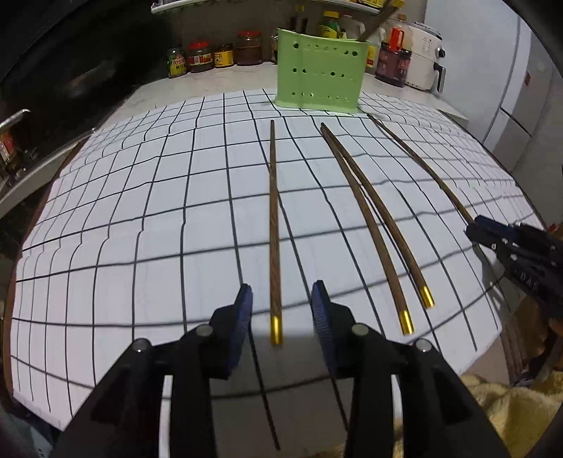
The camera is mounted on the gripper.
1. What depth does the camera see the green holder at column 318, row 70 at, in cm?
24.8 cm, roughly.
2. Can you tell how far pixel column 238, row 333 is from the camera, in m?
It's roughly 0.083 m from the lens.
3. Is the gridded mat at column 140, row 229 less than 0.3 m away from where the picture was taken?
Yes.
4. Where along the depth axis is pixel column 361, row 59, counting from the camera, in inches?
That's 8.9 in.
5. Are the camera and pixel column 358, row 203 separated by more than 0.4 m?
No.
